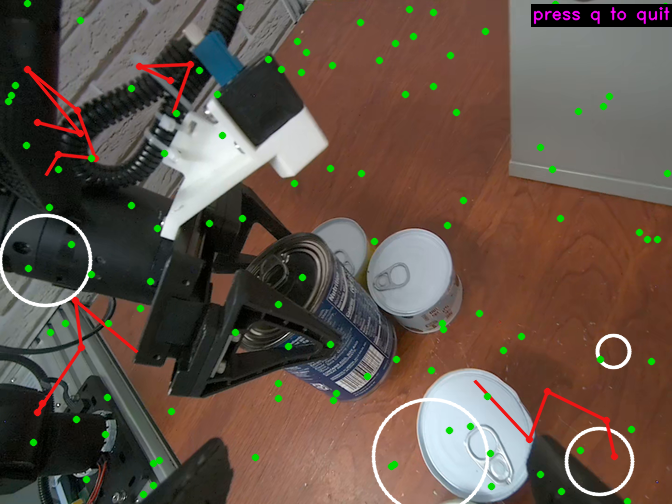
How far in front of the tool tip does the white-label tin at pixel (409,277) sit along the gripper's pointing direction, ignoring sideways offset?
Around 18 cm.
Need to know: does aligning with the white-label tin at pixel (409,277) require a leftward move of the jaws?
No.
